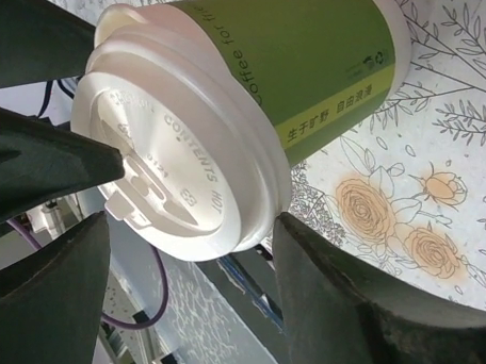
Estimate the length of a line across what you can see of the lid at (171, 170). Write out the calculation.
Real size ≈ 7.9 cm
Endpoints: (92, 55), (228, 253)
Size in pixels = √((228 − 92)² + (253 − 55)²) = 240 px
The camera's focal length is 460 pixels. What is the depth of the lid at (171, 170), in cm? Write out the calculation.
Distance from the camera = focal length × real size / size in pixels = 460 × 7.9 / 240 = 15.1 cm
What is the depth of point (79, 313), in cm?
10.7
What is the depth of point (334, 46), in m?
0.163
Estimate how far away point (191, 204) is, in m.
0.154
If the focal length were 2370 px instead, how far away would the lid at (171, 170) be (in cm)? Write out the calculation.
Distance from the camera = focal length × real size / size in pixels = 2370 × 7.9 / 240 = 78.0 cm
